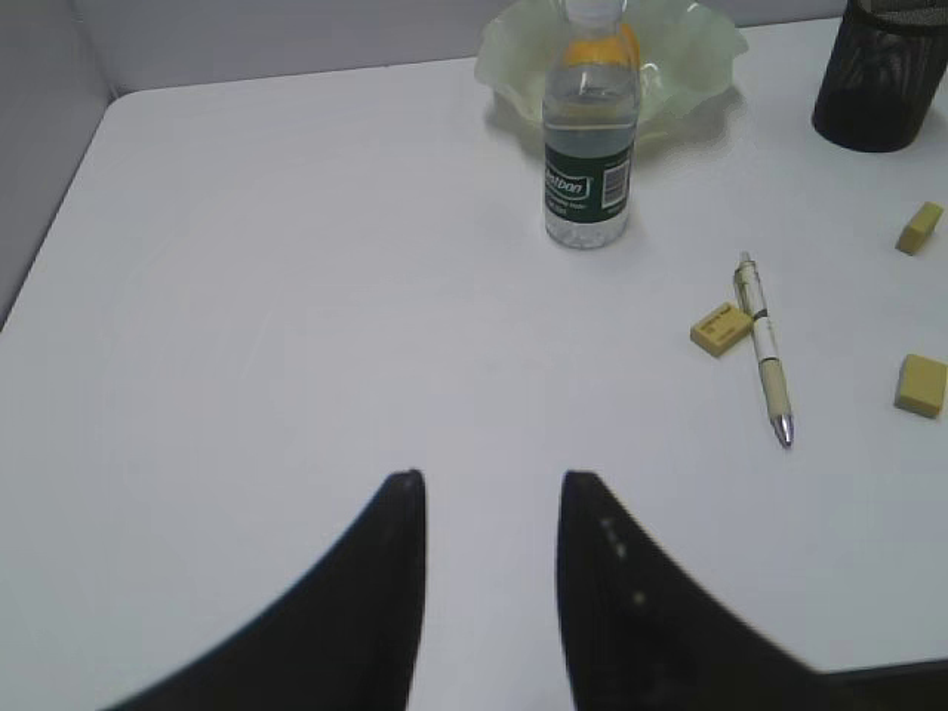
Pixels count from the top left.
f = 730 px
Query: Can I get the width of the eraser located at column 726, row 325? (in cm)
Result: around 2.2 centimetres
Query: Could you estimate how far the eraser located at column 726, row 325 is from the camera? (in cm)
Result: around 44.0 centimetres
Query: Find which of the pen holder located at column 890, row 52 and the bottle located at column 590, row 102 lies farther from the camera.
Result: the pen holder
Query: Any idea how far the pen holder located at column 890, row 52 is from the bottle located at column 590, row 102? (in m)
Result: around 0.236 metres
